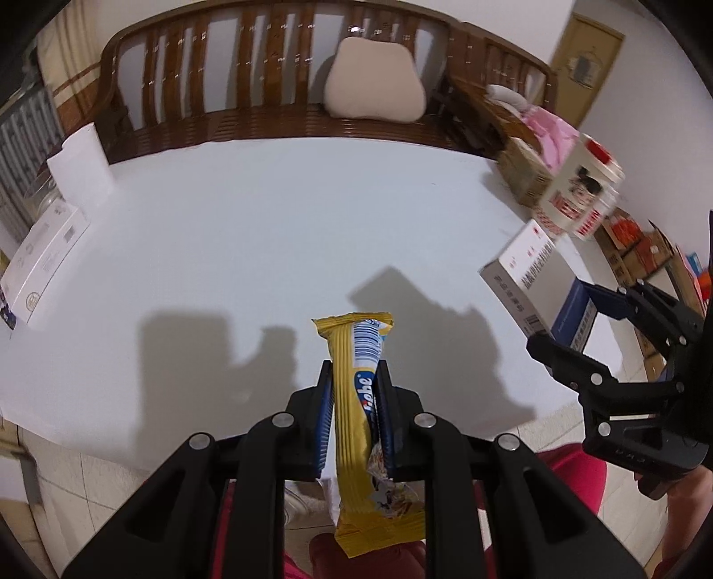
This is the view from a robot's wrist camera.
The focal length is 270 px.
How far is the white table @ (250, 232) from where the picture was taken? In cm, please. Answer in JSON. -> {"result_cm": 28.9}
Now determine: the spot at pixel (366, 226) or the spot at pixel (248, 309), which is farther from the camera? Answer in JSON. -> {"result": "spot at pixel (366, 226)"}
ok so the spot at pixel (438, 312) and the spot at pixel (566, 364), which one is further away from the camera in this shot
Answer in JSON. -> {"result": "spot at pixel (438, 312)"}
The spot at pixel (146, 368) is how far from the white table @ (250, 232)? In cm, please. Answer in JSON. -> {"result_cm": 18.6}
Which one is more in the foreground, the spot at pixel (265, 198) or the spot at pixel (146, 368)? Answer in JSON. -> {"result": "spot at pixel (146, 368)"}
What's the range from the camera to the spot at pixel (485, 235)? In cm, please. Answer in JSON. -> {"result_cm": 34.7}
